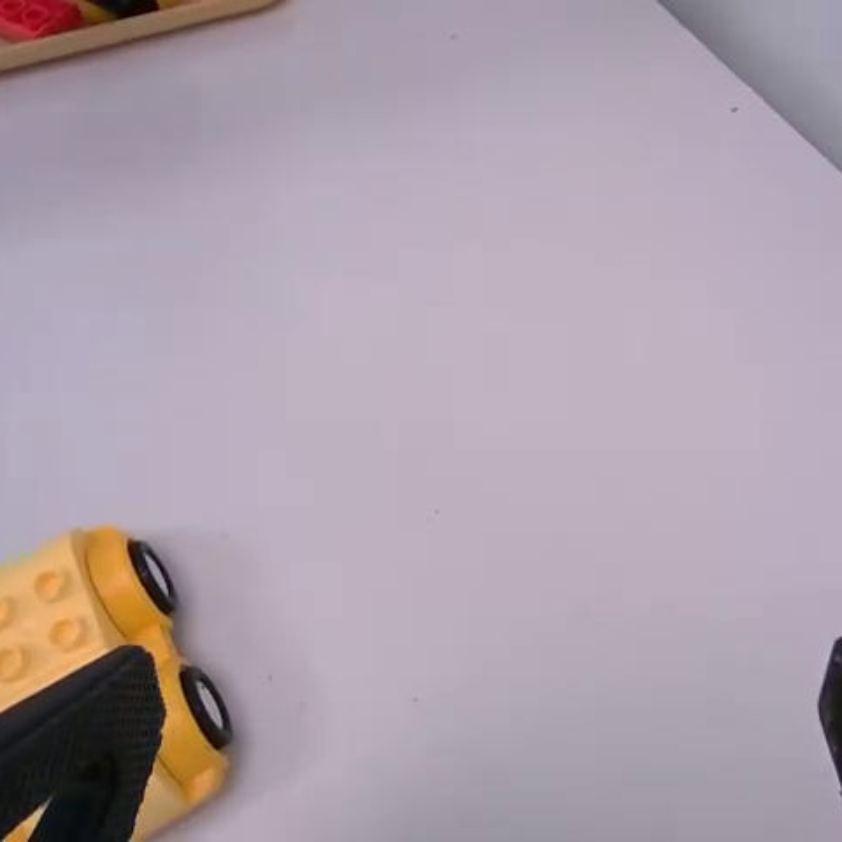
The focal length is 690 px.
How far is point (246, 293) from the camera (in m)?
0.306
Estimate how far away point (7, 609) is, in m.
0.198
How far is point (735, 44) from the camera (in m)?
0.419
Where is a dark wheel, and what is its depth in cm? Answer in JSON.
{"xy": [204, 700], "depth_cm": 20.9}
